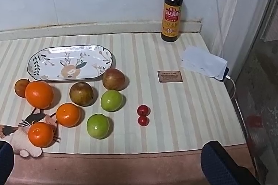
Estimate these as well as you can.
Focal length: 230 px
[INFO] the empty oval patterned plate at (39, 64) longest dimension: 28.2 cm
[INFO] Euclidean distance the largest at (38, 94) to the folded cloth at (204, 60): 51.6 cm
[INFO] the soy sauce bottle at (172, 11) → the small card at (170, 76) length: 21.3 cm
